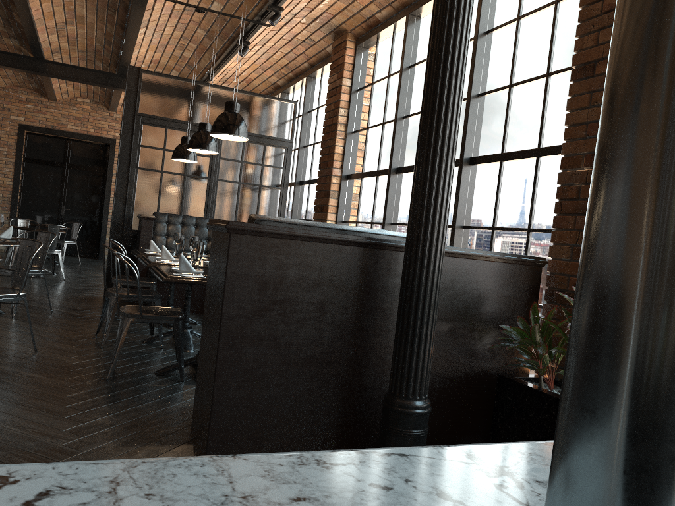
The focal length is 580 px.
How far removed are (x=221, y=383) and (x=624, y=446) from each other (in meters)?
2.72

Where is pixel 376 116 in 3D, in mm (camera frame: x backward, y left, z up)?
(-6449, -433, 1509)

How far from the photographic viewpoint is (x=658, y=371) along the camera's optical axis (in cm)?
25

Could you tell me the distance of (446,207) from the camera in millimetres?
2891

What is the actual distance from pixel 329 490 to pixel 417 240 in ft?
7.89

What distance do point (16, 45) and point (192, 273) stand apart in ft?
25.3

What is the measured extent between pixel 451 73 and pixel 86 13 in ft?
21.8

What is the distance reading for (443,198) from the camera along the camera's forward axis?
287cm

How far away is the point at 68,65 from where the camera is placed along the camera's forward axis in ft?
31.7

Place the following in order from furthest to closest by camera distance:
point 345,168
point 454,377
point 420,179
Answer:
1. point 345,168
2. point 454,377
3. point 420,179

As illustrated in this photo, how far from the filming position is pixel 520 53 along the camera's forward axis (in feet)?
14.2

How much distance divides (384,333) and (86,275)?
835 cm

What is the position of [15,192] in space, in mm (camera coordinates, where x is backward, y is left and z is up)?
(-12955, 7136, 1351)

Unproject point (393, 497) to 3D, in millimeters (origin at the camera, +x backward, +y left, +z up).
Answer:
(-527, -50, -221)

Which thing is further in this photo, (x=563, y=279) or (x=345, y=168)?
(x=345, y=168)

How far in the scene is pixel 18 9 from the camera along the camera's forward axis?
717 centimetres

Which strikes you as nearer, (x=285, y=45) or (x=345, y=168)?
(x=345, y=168)

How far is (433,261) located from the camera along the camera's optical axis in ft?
9.44

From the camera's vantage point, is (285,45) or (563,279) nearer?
(563,279)

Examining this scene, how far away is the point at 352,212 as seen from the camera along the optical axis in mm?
6790

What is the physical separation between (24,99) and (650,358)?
14.9 metres

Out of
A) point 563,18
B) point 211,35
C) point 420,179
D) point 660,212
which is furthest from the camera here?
point 211,35

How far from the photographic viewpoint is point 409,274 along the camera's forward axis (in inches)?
114
